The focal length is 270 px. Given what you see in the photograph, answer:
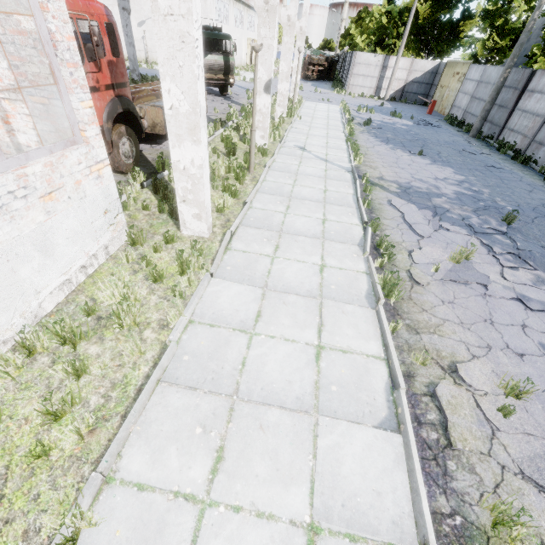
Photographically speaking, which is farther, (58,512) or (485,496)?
(485,496)

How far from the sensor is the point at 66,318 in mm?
3801

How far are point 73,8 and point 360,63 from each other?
103 ft

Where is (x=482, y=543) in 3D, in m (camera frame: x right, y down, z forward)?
(1.94, 2.50, 2.51)

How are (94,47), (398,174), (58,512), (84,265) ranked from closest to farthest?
1. (58,512)
2. (84,265)
3. (94,47)
4. (398,174)

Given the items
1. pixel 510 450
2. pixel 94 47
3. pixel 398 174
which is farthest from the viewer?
pixel 398 174

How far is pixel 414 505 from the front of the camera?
8.68 feet

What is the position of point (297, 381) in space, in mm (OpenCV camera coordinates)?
(328, 1431, 3562)

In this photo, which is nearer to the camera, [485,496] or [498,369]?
[485,496]

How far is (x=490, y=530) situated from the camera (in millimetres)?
2594

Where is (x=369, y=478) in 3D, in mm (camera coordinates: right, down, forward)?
(989, 2103, 2787)

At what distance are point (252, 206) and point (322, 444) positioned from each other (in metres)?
5.73

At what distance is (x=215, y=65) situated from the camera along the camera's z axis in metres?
18.6

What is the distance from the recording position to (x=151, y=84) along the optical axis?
11523 mm

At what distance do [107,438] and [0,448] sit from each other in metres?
0.99

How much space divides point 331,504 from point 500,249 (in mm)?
6896

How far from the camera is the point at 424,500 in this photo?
2.60m

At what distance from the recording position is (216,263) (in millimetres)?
5055

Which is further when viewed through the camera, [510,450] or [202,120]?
[202,120]

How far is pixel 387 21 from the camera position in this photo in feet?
88.0

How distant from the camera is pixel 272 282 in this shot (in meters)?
5.02

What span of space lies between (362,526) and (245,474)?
3.80 feet

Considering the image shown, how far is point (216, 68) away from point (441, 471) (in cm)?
2334
